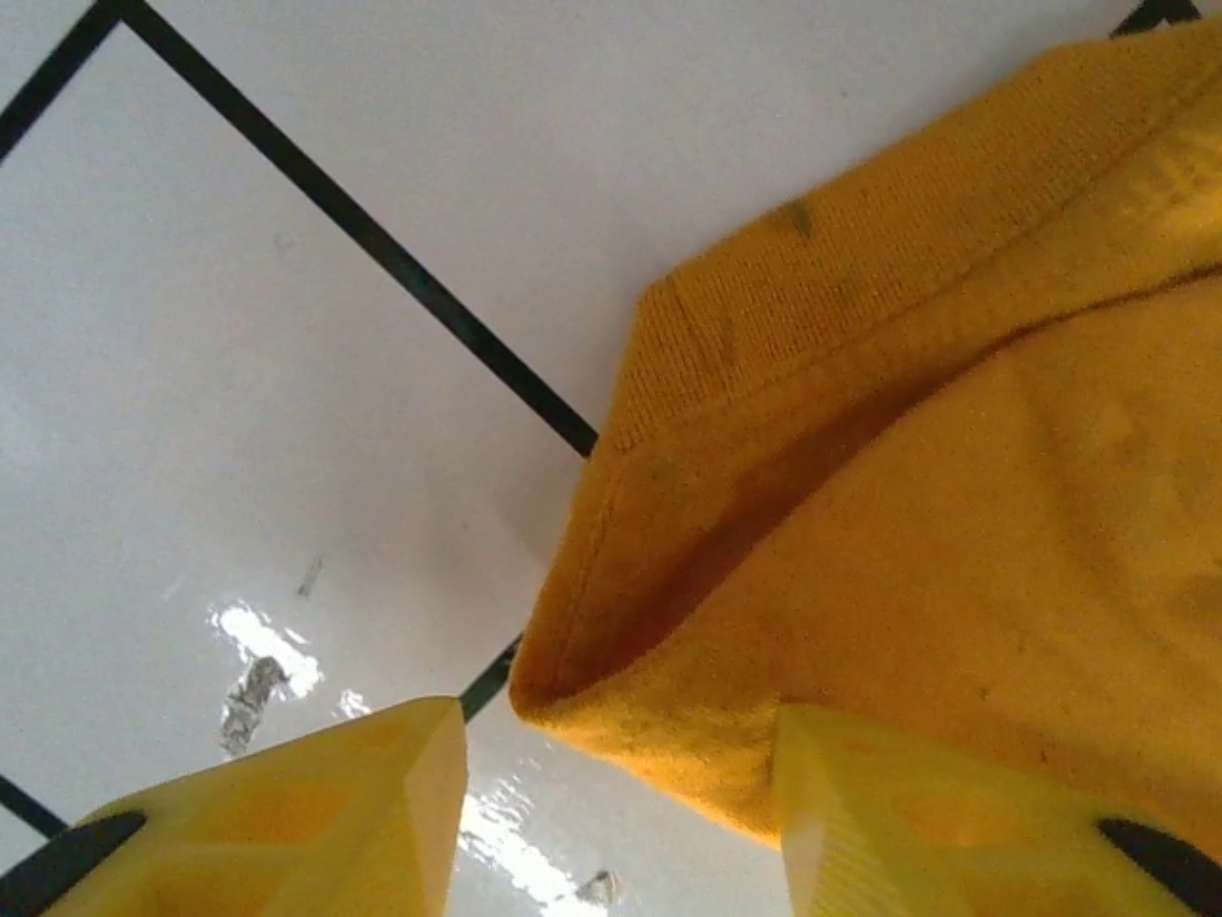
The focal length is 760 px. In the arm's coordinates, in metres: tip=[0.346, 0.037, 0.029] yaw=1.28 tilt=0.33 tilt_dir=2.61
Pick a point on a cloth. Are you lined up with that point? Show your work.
Cloth: at (902, 482)
Where the gripper would land: (618, 738)
Offset right in the picture ≈ 0.038 m
Offset up in the picture ≈ 0.031 m
Picture right, in the arm's axes = (cos(yaw), sin(yaw)) = (cos(1.28), sin(1.28)) = (0.287, 0.958)
Picture up, in the arm's axes = (-sin(yaw), cos(yaw)) = (-0.958, 0.287)
Move = offset right · picture right + offset up · picture up = 0.038 · (0.287, 0.958) + 0.031 · (-0.958, 0.287) = (-0.019, 0.045) m
Goal = tip + move = (0.346, 0.037) + (-0.019, 0.045) = (0.327, 0.082) m
Distance to move = √((-0.019)² + 0.045²) = 0.049 m
Lined up (within 0.02 m)? 0.049 ≥ 0.02, so no
